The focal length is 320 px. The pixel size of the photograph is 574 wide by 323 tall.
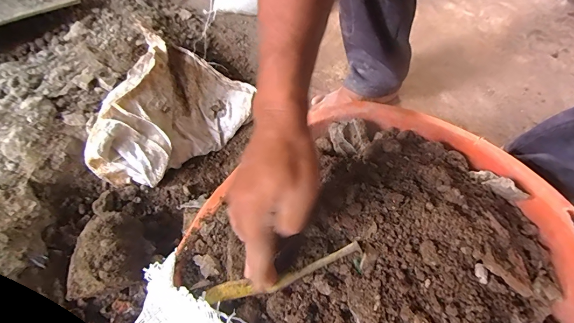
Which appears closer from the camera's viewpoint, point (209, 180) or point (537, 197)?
point (537, 197)

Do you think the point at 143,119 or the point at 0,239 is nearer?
the point at 0,239

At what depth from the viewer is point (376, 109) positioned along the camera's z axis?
448 mm

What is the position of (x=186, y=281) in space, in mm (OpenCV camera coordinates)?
(-108, 128, 342)

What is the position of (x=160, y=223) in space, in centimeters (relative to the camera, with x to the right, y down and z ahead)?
(-19.8, 9.7, 49.9)

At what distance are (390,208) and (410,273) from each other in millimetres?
63

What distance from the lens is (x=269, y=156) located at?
0.837ft

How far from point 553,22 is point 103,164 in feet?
3.542

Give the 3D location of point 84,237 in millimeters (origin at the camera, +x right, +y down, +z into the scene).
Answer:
(-254, 96, 402)

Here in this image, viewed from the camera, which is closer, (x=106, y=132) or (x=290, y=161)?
(x=290, y=161)

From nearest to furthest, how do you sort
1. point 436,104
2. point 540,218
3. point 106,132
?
point 540,218, point 106,132, point 436,104

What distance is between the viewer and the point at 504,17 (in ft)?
2.729

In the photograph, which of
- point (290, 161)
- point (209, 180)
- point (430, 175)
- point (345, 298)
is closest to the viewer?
point (290, 161)

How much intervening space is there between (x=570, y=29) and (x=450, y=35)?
316 mm

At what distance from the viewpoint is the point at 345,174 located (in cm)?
39.3

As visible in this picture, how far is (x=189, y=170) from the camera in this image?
0.549 metres

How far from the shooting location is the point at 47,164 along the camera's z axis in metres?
0.448

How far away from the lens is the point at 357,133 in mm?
438

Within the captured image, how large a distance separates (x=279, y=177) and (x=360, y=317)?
138mm

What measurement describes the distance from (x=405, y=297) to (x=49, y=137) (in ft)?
1.654

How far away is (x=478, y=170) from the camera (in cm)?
41.9

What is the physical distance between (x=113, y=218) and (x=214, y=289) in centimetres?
19.8

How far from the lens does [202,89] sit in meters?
0.607
